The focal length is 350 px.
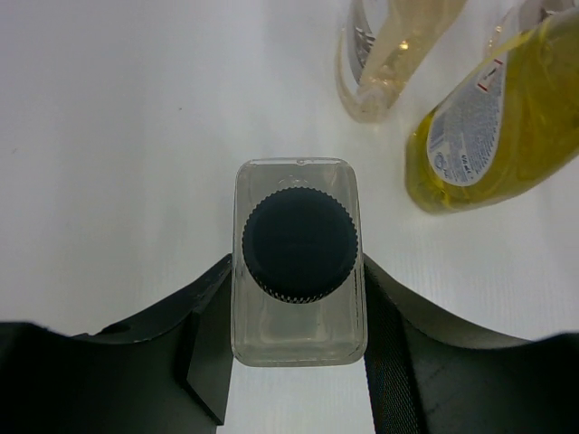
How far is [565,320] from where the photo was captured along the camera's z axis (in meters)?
0.288

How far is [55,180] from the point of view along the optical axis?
11.15 inches

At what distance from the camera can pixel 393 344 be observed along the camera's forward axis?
8.7cm

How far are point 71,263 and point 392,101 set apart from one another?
11.08 inches

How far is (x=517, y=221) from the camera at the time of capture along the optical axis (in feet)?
0.984

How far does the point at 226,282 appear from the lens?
0.383 ft

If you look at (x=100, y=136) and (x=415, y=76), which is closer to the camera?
(x=100, y=136)

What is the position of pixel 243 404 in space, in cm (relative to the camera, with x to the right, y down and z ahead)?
(-3.8, 14.0, 26.3)

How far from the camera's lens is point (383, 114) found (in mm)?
298

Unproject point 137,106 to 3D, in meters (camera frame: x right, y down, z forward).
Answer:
(-0.133, -0.094, 0.298)

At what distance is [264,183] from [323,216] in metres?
0.031

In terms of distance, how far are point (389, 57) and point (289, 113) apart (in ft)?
0.348

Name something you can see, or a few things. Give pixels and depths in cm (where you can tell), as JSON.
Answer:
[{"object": "dark cap", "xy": [299, 246], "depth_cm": 10.3}, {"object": "clear squarish bottle", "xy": [298, 339]}]

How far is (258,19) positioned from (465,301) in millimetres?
304

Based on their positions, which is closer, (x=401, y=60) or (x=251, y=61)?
(x=401, y=60)

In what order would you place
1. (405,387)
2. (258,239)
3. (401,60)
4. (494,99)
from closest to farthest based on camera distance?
(405,387) < (258,239) < (494,99) < (401,60)

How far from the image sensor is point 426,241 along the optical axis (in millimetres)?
293

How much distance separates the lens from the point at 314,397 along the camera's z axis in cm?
26.7
